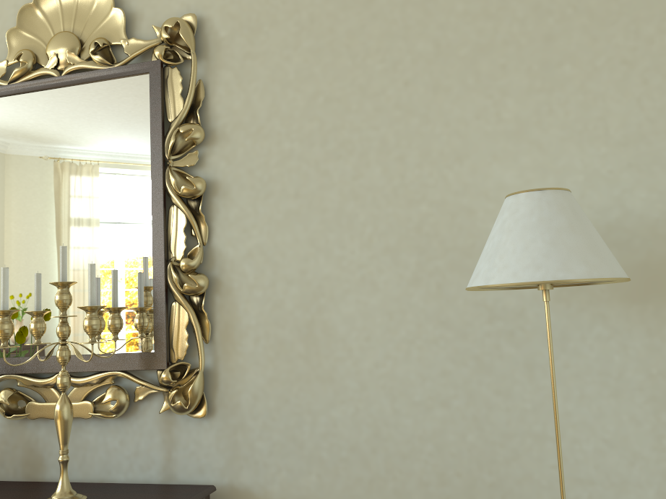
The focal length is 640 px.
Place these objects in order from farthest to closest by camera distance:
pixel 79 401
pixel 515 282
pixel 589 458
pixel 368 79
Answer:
pixel 79 401
pixel 368 79
pixel 589 458
pixel 515 282

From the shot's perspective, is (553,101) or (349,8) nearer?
(553,101)

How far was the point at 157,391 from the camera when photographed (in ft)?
6.92

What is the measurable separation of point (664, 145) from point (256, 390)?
1422 millimetres

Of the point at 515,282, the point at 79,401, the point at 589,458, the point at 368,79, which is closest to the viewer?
the point at 515,282

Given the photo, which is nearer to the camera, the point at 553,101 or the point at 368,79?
the point at 553,101

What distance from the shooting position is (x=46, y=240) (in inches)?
89.0

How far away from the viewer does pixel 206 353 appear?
211 cm

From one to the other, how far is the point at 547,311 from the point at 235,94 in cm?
125

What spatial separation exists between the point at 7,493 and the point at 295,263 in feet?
3.78

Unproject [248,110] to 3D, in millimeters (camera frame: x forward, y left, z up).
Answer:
(2149, 282, 466)

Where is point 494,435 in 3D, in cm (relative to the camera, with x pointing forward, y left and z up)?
(185, -47, -54)

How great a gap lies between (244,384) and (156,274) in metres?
0.47

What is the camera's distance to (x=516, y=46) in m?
1.93

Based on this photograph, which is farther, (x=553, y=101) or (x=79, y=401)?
(x=79, y=401)

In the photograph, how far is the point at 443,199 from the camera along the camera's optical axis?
76.7 inches

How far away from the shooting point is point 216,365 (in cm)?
210

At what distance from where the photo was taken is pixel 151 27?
228 cm

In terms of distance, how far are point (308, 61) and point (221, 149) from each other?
0.41 m

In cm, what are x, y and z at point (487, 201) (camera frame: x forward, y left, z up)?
(191, -46, 14)

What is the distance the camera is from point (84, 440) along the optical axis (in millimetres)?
2208

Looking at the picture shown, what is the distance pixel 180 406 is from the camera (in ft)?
6.71

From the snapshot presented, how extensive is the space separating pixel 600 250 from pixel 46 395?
185cm
